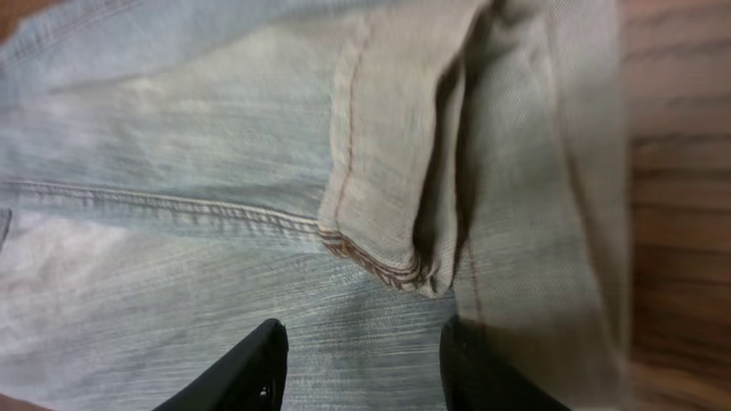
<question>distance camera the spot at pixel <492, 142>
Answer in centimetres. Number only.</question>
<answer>11.1</answer>
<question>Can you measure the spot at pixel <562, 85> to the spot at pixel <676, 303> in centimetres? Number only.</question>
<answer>6.5</answer>
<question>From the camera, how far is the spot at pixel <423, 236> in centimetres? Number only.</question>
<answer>12.1</answer>
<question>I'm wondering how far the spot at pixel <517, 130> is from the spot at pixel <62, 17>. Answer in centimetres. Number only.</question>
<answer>28.5</answer>
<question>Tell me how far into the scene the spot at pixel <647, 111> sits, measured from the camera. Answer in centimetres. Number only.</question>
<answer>9.4</answer>
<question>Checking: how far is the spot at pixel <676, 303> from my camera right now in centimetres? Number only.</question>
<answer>9.5</answer>
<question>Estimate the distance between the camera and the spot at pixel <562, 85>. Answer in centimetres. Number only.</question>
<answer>10.2</answer>
